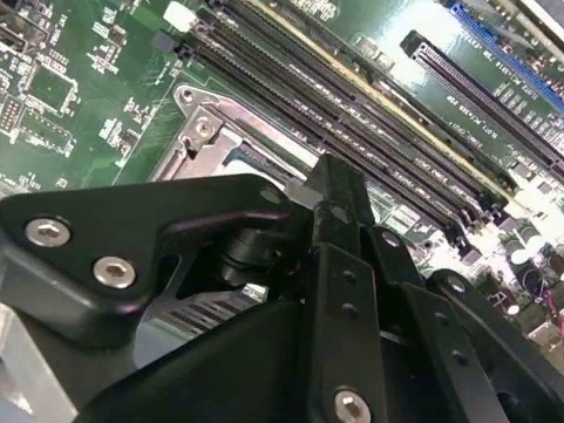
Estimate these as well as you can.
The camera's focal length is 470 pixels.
<question>Between point (62, 89) and point (224, 377), which is nearer the lens?</question>
<answer>point (224, 377)</answer>
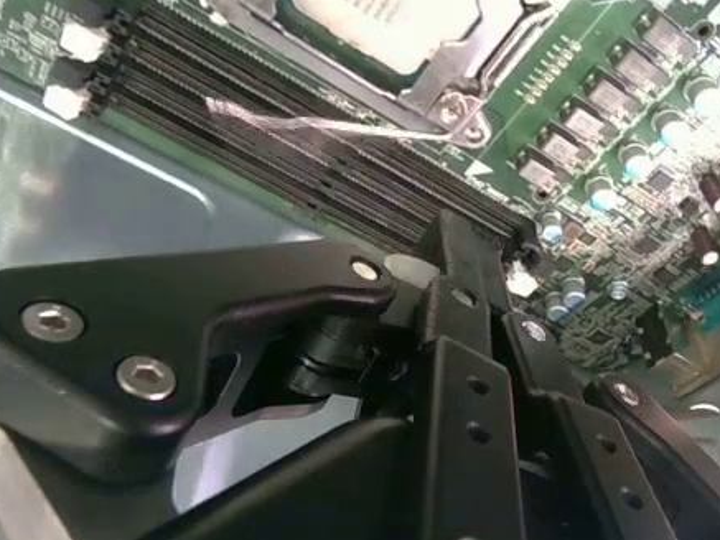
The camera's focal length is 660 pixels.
<question>Between point (636, 2) and point (551, 361), which is nearer the lens?</question>
<answer>point (551, 361)</answer>
